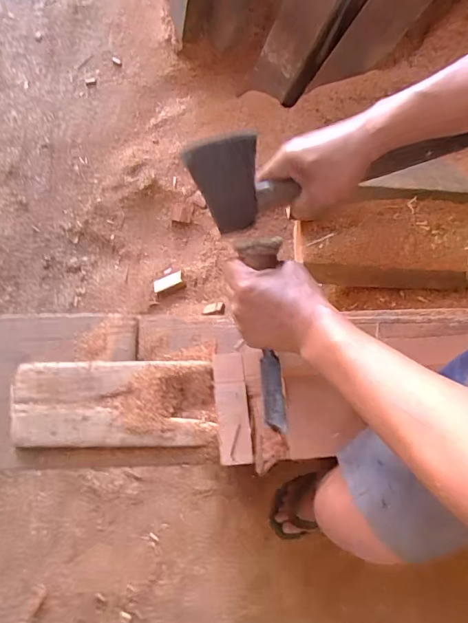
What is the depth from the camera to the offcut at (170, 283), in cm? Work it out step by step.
Opposite edges: (153, 287), (182, 277)
Physical size parallel to the image plane ≈ 9.0 cm
Apparent size = sqrt((182 - 153)^2 + (287 - 277)^2) = 31 px
Focal length ≈ 410 px
Depth = focal length * physical size / apparent size = 410 * 9.0 / 31 = 119.0 cm
